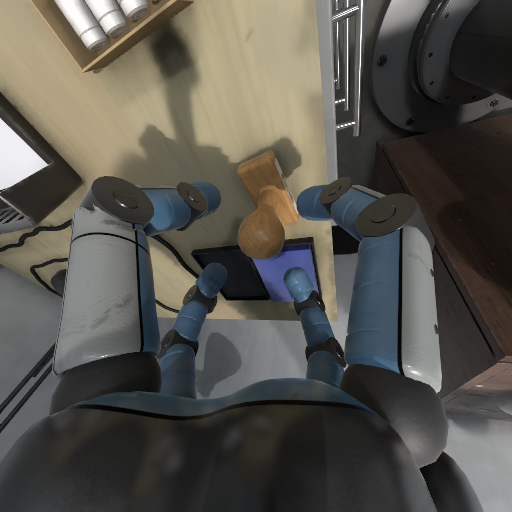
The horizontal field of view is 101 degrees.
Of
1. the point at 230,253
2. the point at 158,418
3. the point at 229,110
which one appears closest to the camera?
the point at 158,418

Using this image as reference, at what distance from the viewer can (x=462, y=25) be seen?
1.566ft

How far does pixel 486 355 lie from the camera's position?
305 millimetres

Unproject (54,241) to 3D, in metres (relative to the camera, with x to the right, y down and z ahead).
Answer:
(-0.293, -0.021, 0.302)

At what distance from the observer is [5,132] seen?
7.01 inches

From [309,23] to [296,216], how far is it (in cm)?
11.1

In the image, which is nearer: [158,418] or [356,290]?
[158,418]

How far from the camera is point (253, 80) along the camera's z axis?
0.127 metres

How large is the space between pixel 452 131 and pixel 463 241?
49.5 centimetres

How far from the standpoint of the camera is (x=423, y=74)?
0.553 meters

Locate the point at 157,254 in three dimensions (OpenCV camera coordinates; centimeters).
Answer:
(-13.4, -0.2, 28.3)

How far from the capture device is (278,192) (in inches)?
6.40

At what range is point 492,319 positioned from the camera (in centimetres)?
30.3

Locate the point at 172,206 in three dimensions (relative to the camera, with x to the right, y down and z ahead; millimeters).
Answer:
(-32, -19, 80)

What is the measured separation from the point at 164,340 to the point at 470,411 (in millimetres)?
747

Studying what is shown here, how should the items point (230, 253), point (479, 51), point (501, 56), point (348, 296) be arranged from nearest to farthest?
1. point (230, 253)
2. point (501, 56)
3. point (479, 51)
4. point (348, 296)

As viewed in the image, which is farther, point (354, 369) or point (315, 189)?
point (315, 189)

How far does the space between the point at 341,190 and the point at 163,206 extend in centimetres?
7.3

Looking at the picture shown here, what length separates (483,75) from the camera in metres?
0.427

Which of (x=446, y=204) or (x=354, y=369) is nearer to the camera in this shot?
(x=354, y=369)

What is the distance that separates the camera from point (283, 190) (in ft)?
0.528

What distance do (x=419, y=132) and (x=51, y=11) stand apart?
1.015m

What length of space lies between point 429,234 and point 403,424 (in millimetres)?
53
